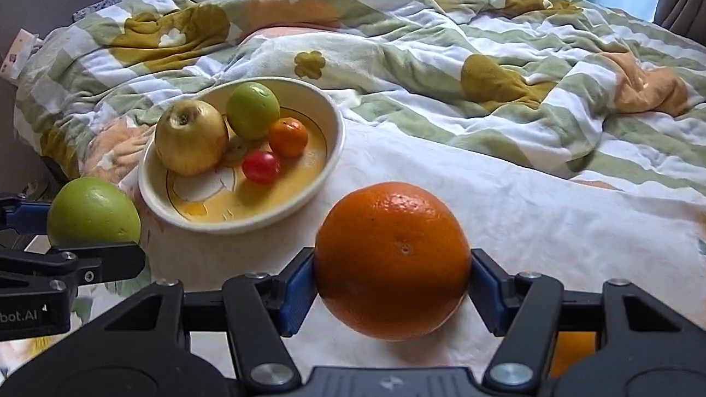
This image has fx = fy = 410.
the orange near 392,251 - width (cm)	4.9
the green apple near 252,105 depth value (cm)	35.7
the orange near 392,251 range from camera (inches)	4.6
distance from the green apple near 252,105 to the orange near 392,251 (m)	0.282
